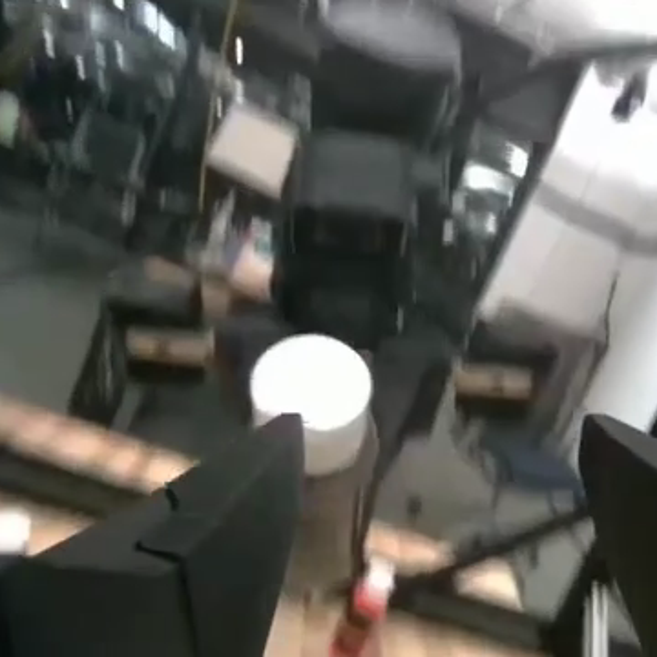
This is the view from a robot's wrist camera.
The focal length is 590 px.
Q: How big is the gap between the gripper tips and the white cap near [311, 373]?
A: 4.0 centimeters
